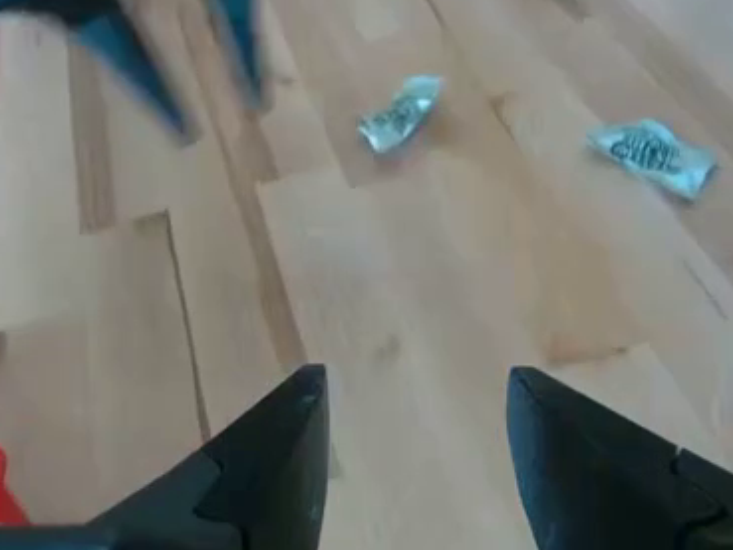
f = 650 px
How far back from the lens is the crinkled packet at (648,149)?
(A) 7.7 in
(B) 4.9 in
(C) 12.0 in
C
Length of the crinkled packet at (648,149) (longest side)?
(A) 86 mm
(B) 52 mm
B
